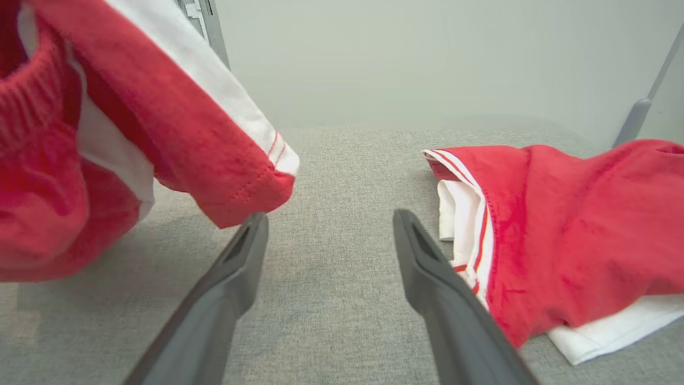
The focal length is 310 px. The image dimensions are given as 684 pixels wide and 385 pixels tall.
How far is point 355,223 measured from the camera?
0.24m

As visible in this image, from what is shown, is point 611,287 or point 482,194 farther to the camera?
point 482,194

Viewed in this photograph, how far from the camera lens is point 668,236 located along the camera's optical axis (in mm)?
188

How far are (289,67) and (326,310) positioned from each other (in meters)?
0.59

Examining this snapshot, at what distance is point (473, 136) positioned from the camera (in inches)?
14.25

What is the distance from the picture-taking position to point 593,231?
0.19 m

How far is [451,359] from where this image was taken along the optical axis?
0.07 meters

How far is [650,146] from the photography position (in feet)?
0.77

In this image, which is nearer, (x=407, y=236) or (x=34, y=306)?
(x=407, y=236)

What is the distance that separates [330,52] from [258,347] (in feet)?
1.99

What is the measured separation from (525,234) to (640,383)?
85 millimetres

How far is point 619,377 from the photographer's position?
15.5 centimetres

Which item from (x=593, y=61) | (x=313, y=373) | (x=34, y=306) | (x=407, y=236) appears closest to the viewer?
(x=407, y=236)

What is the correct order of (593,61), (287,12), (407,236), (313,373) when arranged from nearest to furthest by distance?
(407,236)
(313,373)
(287,12)
(593,61)

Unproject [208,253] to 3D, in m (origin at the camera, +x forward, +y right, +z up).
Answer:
(0.216, -0.094, -0.043)

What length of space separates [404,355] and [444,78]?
652 millimetres

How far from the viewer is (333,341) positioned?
0.552 feet

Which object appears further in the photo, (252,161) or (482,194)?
(482,194)

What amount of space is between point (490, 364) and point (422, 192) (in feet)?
0.70

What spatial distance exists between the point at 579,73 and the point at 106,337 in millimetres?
913

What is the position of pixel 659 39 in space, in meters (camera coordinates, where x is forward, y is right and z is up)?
(0.671, 0.665, 0.322)

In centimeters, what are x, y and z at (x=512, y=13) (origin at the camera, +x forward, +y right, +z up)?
(62.7, 32.9, 34.6)

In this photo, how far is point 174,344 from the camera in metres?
0.06
